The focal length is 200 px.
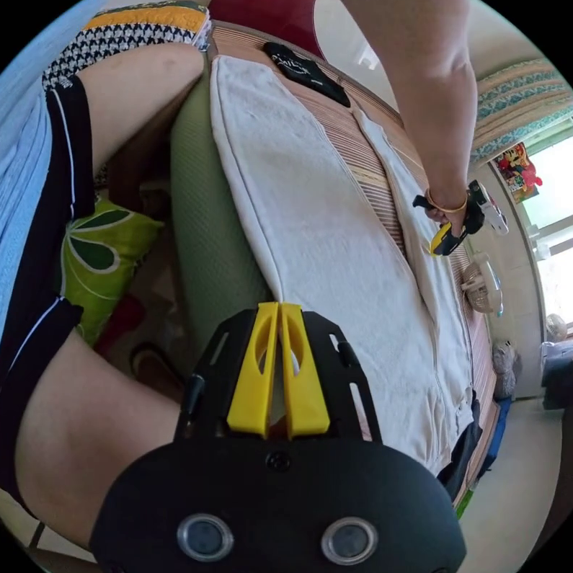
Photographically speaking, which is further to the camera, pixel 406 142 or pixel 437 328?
pixel 406 142

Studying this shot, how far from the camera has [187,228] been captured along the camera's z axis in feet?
0.997

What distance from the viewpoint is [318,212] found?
1.178ft

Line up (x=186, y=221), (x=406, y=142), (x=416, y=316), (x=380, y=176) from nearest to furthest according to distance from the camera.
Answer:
(x=186, y=221) → (x=416, y=316) → (x=380, y=176) → (x=406, y=142)

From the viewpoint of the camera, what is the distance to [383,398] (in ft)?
0.982

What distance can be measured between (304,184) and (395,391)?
1.397ft

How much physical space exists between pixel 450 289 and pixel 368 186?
49.3 centimetres

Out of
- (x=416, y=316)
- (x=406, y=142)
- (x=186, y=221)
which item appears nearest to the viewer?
(x=186, y=221)

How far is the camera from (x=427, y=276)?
18.22 inches

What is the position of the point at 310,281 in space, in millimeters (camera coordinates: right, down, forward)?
(36, -8, 305)

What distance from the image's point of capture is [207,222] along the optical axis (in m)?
0.284

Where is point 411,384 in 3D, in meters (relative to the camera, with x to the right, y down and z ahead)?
(0.265, 0.196, 0.347)

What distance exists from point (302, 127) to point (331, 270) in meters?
0.394

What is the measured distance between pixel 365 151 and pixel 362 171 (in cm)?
16.5

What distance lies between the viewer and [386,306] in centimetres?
37.4

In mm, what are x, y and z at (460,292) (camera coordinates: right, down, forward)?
(837, 6, 778)

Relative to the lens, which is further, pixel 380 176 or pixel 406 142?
pixel 406 142

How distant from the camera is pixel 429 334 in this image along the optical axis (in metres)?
0.431

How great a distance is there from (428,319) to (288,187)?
45.1 centimetres

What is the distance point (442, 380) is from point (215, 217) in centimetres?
63.0

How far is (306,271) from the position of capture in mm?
307

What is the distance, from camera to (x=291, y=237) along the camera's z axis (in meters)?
0.313
